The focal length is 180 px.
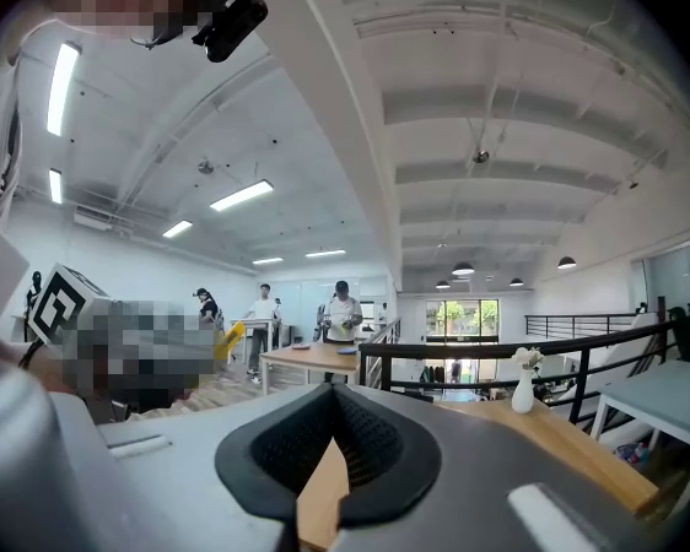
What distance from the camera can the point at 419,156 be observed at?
283.4 cm

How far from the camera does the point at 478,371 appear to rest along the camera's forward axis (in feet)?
20.855

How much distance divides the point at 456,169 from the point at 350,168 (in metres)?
3.010

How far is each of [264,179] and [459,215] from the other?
4428mm

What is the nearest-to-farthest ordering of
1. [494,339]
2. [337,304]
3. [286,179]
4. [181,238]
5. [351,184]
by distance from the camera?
[351,184] → [337,304] → [286,179] → [181,238] → [494,339]

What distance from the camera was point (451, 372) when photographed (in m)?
6.960

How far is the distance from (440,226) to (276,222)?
4563mm

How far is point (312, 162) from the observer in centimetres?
294.0

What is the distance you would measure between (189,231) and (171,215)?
0.752 m

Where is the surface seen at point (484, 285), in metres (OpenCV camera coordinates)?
(5.138, 0.276, 6.018)

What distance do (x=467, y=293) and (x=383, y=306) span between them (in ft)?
11.377

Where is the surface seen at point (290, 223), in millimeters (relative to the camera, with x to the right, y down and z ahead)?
(-1548, -1506, 5113)

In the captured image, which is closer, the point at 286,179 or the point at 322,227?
the point at 286,179

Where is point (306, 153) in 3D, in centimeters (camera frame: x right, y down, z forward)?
(-61.0, -201.4, 273.8)

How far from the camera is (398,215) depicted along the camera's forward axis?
4344 mm

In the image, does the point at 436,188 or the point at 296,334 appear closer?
the point at 436,188

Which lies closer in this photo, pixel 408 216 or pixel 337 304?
pixel 337 304

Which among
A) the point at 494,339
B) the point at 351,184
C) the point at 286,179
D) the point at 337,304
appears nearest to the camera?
the point at 351,184

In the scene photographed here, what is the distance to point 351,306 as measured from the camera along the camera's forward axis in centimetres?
260.5

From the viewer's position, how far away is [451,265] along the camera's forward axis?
6.699m

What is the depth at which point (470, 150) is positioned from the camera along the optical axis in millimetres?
2498

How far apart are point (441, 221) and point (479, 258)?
3233 millimetres

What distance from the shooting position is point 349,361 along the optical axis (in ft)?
5.245
